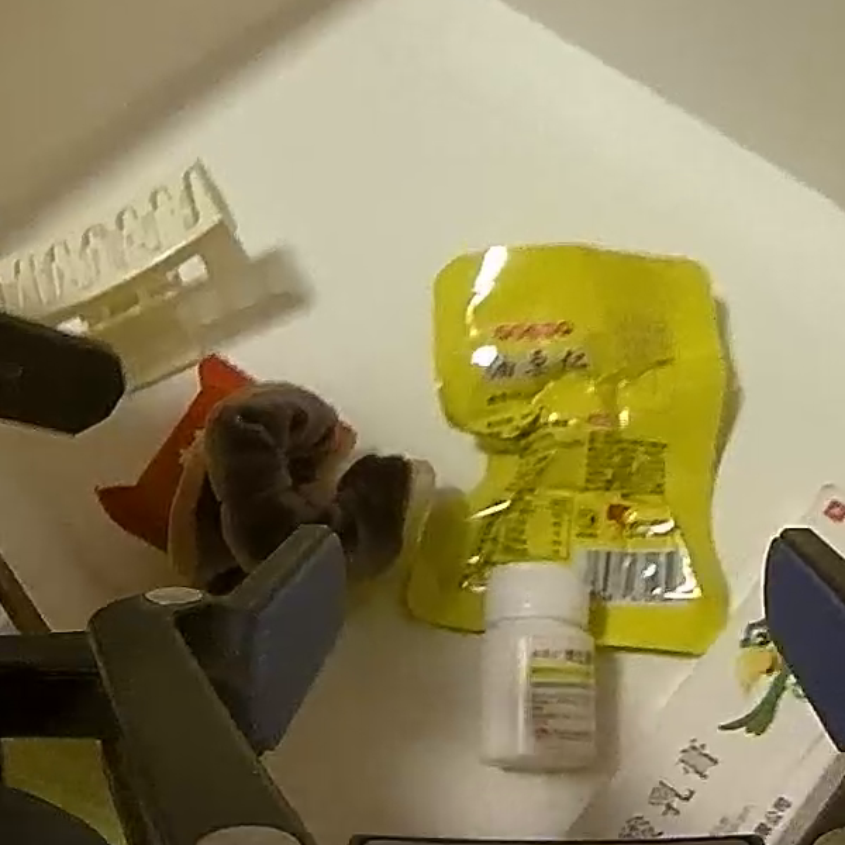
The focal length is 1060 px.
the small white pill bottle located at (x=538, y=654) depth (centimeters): 23.2
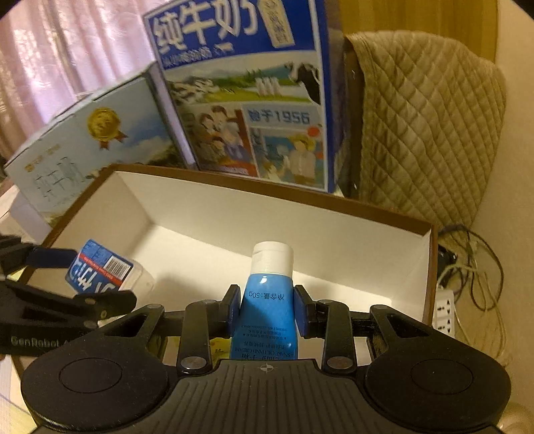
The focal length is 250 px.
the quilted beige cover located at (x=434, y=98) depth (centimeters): 30.7
